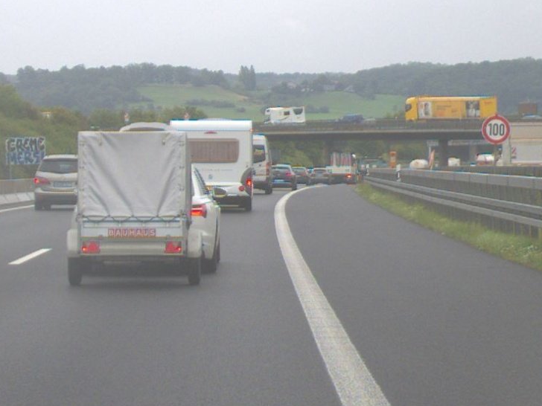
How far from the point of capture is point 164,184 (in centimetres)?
2860

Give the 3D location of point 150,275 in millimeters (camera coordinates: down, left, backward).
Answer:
(814, 1358, -28640)

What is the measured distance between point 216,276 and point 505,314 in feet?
17.9

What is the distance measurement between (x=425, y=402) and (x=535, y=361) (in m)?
3.35

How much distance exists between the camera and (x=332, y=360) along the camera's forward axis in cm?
1877

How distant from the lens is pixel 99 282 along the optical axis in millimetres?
29205

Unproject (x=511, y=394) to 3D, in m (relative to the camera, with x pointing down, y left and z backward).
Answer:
(1.20, -1.50, -16.03)

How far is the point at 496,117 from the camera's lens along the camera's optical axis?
215ft

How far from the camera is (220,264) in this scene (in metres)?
29.3

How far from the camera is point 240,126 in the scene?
69554 mm

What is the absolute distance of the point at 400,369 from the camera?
59.3ft

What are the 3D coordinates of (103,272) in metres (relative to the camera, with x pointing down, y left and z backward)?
(0.80, 1.93, -29.51)

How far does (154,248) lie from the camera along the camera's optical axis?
2866cm

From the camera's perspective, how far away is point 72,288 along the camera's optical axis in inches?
1115
